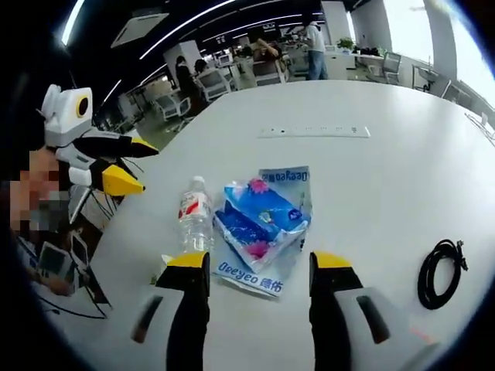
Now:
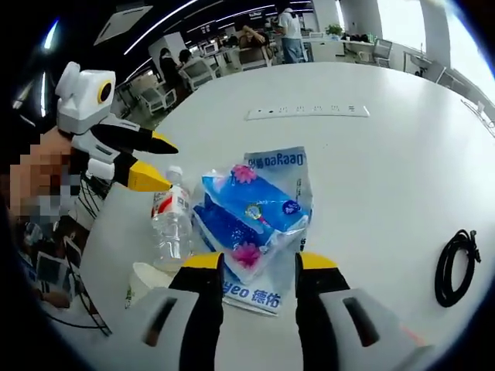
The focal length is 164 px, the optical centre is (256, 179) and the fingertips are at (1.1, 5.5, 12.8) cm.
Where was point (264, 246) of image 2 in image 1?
[272, 242]
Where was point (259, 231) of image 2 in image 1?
[269, 230]
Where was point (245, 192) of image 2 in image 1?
[259, 201]
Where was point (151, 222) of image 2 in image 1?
[178, 222]
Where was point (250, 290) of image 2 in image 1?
[259, 278]
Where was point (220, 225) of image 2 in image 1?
[237, 226]
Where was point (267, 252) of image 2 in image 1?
[274, 246]
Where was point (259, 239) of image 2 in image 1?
[269, 236]
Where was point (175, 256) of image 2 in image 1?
[199, 249]
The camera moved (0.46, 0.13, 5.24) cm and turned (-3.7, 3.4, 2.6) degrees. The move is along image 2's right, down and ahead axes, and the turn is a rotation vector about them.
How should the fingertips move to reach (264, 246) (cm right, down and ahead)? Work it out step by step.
In image 1: (272, 242)
Lens distortion: small
With the camera's turn undone = (272, 242) rotated by (3.7, -3.4, -2.6) degrees = (265, 229)
Parallax in y = 229 − 246 = -17 px
Pixels from centre = 229 − 179 = 50 px
Depth = (focal length × move down − pixels from centre × move ahead) ÷ parallax = (164 × 0.13 − 50 × 5.24) ÷ (-17) = (21.32 − 262) ÷ (-17) = -240.68 ÷ (-17) = 14.2 cm
Right of the camera ≈ 0.7 cm
Down from the camera ≈ 6.2 cm
Offset = (right, down, depth) − fingertips = (0.7, 6.2, 14.2) − (1.1, 5.5, 12.8) = (-0.4, 0.7, 1.4) cm
Between the fingers? maybe
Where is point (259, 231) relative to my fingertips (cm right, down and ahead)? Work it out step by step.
In image 1: (269, 230)
Lens distortion: small
With the camera's turn undone = (269, 230) rotated by (3.7, -3.4, -2.6) degrees = (261, 218)
Parallax in y = 218 − 231 = -13 px
Pixels from centre = 218 − 179 = 39 px
Depth = (focal length × move down − pixels from centre × move ahead) ÷ parallax = (164 × 0.13 − 39 × 5.24) ÷ (-13) = (21.32 − 204.36) ÷ (-13) = -183.04 ÷ (-13) = 14.1 cm
Right of the camera = (x − centre x) × depth ÷ focal length = (259 − 256) × 14.1 ÷ 164 = 0.3 cm
Down from the camera = (y − centre y) × depth ÷ focal length = (231 − 179) × 14.1 ÷ 164 = 4.5 cm
Offset = (right, down, depth) − fingertips = (0.3, 4.5, 14.1) − (1.1, 5.5, 12.8) = (-0.8, -1.0, 1.3) cm
Between the fingers? maybe
